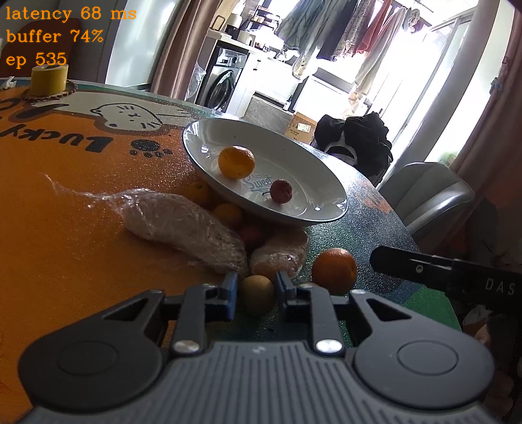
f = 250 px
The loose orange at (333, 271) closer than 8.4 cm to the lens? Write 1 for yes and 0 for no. 0
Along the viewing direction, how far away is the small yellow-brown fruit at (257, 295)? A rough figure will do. Approximately 13 cm
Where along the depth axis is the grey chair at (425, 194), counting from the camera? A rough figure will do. Approximately 88 cm
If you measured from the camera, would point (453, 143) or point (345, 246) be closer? Point (345, 246)
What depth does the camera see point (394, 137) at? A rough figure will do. Approximately 140 cm
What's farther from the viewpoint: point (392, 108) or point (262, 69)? Point (262, 69)
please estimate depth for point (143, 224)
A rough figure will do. Approximately 16 cm
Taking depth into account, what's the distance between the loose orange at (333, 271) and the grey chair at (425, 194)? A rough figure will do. Approximately 97 cm
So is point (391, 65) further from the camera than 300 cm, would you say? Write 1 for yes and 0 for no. 0
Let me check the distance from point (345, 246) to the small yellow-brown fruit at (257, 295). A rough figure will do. Approximately 17 cm
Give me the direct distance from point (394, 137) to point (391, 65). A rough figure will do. Approximately 84 cm
